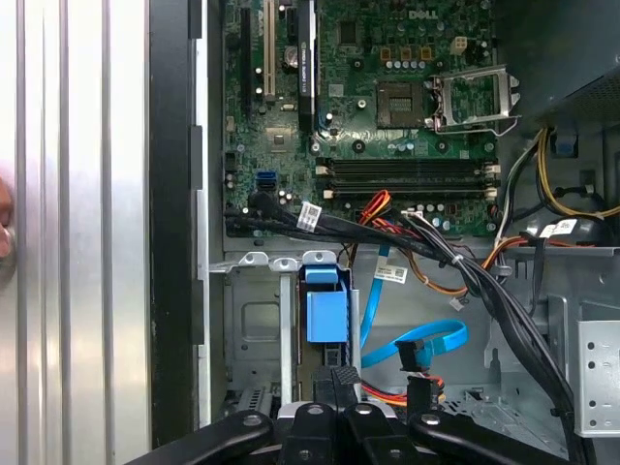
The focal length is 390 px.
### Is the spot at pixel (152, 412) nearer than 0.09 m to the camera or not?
no

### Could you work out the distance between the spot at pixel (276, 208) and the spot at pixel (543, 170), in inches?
I get 9.0 in.

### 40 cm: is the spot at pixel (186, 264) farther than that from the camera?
no

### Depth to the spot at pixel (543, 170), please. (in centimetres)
Maybe 32.1 cm.

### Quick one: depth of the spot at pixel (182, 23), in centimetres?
About 18.5 cm.

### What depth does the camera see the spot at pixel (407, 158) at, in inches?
Looks like 13.5 in.

